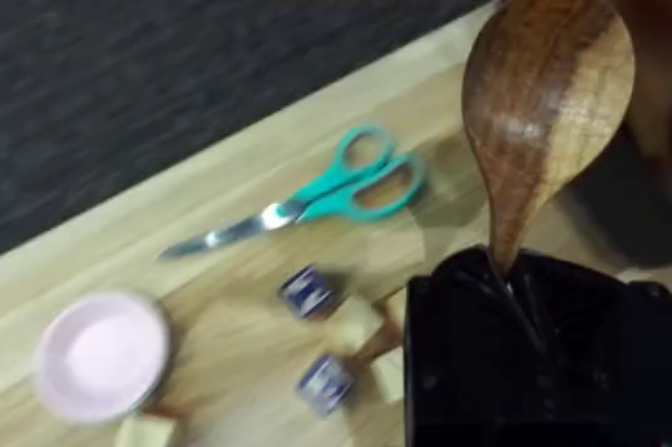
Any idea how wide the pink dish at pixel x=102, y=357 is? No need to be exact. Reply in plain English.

Around 8 centimeters across.

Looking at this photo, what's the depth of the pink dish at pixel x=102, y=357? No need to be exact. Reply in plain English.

31 centimeters, roughly.

